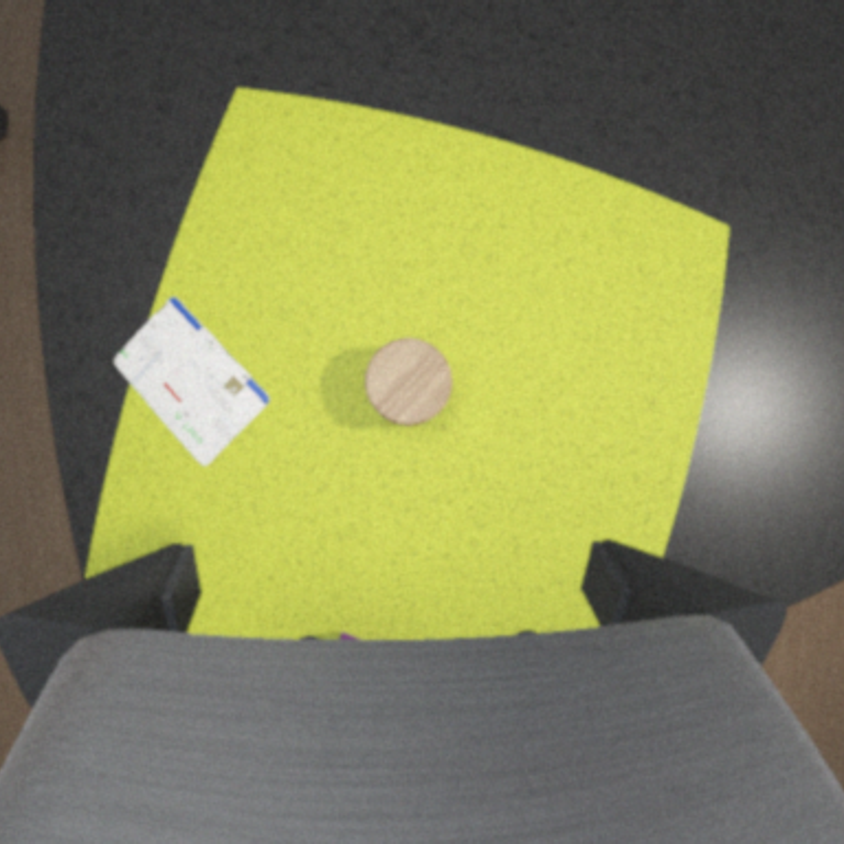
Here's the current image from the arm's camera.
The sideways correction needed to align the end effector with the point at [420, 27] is 33 mm to the right.
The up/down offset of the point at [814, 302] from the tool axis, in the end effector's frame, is 59 mm up.
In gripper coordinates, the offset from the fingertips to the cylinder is 15 mm to the right, 4 mm up and 146 mm forward.
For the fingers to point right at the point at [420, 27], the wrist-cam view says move up.
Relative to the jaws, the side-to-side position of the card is 103 mm to the left.
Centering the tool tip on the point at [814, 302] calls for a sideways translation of 296 mm to the right.
